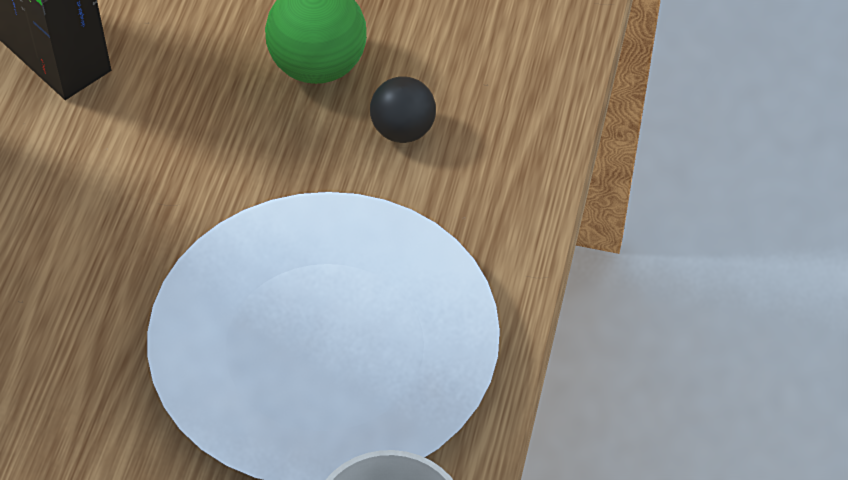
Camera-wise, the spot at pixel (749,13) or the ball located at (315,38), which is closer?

ball located at (315,38)

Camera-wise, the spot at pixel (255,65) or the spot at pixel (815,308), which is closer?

spot at pixel (255,65)

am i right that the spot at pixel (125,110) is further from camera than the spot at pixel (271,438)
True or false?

True.

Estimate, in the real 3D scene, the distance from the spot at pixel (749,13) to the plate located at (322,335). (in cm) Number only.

113.8

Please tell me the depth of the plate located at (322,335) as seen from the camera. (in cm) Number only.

105.6

